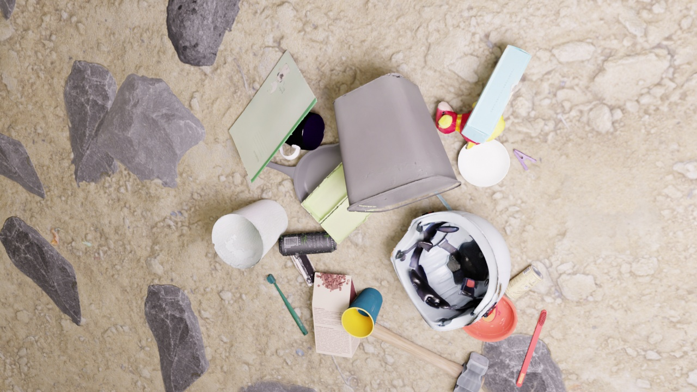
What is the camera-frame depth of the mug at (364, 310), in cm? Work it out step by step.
Edges: (370, 287), (353, 336)
Real size parallel to the image plane ≈ 12.3 cm
Apparent size = √((370 − 353)² + (336 − 287)²) = 52 px
Focal length ≈ 500 px
Distance from the camera = focal length × real size ÷ apparent size = 500 × 12.3 ÷ 52 = 118.3 cm
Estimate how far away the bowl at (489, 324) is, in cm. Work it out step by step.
Edges: (471, 336), (513, 303)
Real size parallel to the image plane ≈ 12.1 cm
Apparent size = √((513 − 471)² + (336 − 303)²) = 53 px
Distance from the camera = focal length × real size ÷ apparent size = 500 × 12.1 ÷ 53 = 114.2 cm
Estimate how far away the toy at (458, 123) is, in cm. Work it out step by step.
Edges: (435, 113), (504, 129)
Real size parallel to the image plane ≈ 14.2 cm
Apparent size = √((504 − 435)² + (129 − 113)²) = 71 px
Distance from the camera = focal length × real size ÷ apparent size = 500 × 14.2 ÷ 71 = 100.0 cm
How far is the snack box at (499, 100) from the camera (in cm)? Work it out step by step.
Edges: (521, 48), (471, 141)
Real size parallel to the image plane ≈ 19.9 cm
Apparent size = √((521 − 471)² + (141 − 48)²) = 106 px
Distance from the camera = focal length × real size ÷ apparent size = 500 × 19.9 ÷ 106 = 93.9 cm
